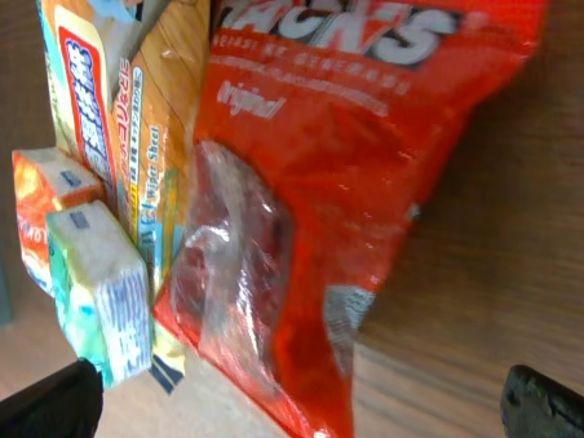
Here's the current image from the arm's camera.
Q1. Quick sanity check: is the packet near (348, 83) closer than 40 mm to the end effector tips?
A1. No.

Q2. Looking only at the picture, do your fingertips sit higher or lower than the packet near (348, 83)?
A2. Lower.

